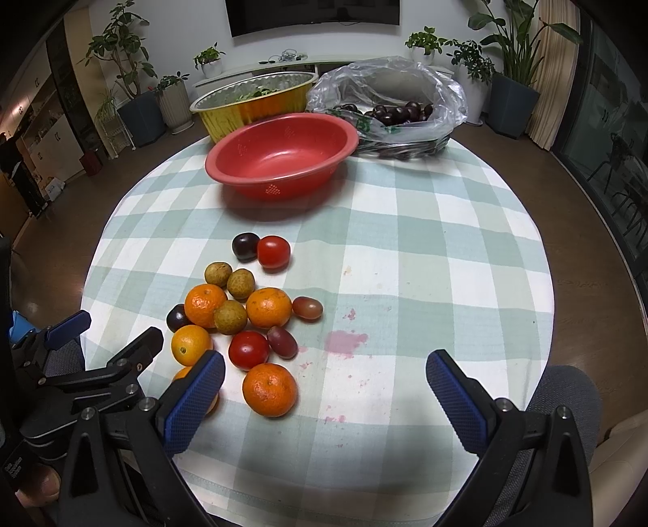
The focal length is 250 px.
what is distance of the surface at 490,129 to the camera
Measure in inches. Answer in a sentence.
The range from the camera to the surface at 490,129 is 58.9 inches.
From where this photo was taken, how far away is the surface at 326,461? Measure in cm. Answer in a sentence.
The surface at 326,461 sits 14.5 centimetres from the camera.
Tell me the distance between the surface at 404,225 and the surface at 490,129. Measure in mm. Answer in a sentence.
As the crow flies, the surface at 404,225 to the surface at 490,129 is 2218 millimetres.
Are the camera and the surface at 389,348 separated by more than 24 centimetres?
No.
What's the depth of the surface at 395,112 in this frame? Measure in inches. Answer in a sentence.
From the viewpoint of this photo, the surface at 395,112 is 12.8 inches away.
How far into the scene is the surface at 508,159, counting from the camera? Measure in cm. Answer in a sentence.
In this image, the depth of the surface at 508,159 is roughly 123.1 centimetres.
